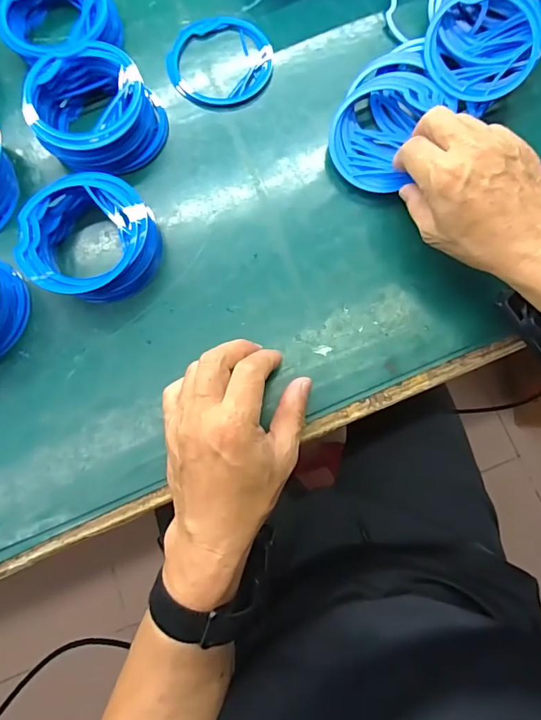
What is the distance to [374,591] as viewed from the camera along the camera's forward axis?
1.317 ft

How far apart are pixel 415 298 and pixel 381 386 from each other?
3.12 inches

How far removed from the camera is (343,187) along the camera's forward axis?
381mm

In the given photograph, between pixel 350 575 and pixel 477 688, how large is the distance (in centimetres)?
17.6

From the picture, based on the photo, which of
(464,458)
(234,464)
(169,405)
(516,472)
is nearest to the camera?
(234,464)

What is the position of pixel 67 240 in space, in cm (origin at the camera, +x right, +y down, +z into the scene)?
(-17.5, -10.4, 37.9)

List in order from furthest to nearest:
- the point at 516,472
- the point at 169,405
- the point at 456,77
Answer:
the point at 516,472, the point at 456,77, the point at 169,405

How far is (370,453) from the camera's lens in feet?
1.891

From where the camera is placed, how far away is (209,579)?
0.979ft

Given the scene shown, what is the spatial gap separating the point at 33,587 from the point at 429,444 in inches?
38.30

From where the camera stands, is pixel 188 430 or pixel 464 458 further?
pixel 464 458

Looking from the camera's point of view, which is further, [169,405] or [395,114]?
[395,114]

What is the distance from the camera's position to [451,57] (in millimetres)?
374

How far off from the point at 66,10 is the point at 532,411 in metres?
1.152

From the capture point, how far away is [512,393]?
1070 millimetres

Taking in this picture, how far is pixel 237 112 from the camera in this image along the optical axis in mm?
394

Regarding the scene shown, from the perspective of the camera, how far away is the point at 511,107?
38.7 cm

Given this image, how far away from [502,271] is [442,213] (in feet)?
0.187

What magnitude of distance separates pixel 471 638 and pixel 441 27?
49.4 cm

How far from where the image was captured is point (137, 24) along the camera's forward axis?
1.358 ft

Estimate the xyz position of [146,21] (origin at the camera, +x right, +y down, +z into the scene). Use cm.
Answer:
(-12.2, -33.5, 41.5)

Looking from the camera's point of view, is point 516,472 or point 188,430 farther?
point 516,472

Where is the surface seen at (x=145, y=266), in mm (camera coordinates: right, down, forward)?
(-101, -77, 357)
